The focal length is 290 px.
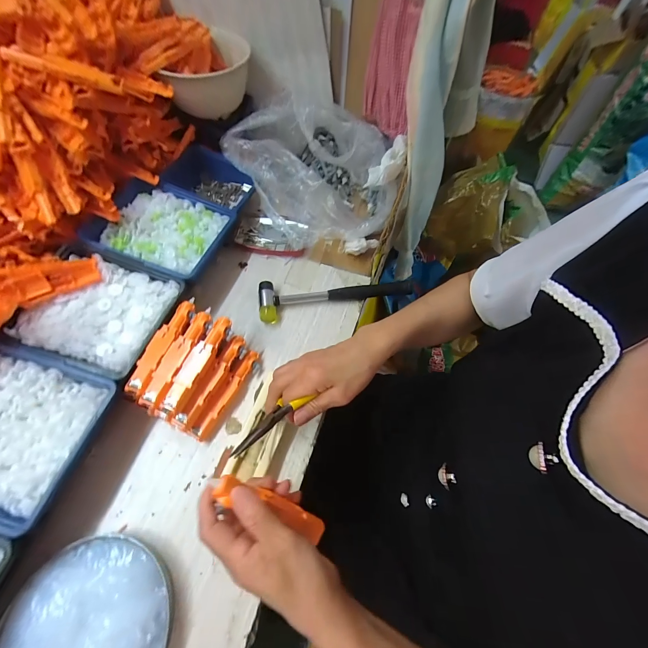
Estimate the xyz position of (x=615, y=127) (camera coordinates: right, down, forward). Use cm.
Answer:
(124.6, -84.1, 122.6)

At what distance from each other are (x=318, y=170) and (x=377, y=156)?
0.120m

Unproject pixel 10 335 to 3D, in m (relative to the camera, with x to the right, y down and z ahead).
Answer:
(-0.354, 0.013, 0.324)

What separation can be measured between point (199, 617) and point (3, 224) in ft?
1.602

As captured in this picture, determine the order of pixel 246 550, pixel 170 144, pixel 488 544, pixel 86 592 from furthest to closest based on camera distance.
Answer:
1. pixel 170 144
2. pixel 488 544
3. pixel 86 592
4. pixel 246 550

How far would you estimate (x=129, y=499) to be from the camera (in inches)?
12.26

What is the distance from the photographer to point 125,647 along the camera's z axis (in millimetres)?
244

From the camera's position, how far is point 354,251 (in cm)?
46.2

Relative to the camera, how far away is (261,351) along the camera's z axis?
0.397 metres

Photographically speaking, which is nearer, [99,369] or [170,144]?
[99,369]

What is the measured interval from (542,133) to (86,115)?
234.8 centimetres

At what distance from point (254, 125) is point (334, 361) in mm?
448

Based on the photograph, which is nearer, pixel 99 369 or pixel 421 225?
pixel 99 369

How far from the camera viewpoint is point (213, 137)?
0.542 m

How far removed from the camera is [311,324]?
1.378 feet

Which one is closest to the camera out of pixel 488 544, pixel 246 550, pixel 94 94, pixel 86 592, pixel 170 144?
pixel 246 550

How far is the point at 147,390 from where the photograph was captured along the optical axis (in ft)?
1.025

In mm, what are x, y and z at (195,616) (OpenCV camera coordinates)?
(-122, 277, 272)

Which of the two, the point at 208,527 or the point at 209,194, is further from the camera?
the point at 209,194

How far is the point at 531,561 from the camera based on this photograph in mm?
276

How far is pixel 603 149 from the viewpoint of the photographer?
1.293 meters

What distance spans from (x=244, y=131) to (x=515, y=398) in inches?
22.30

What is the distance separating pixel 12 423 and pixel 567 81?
2.562 meters
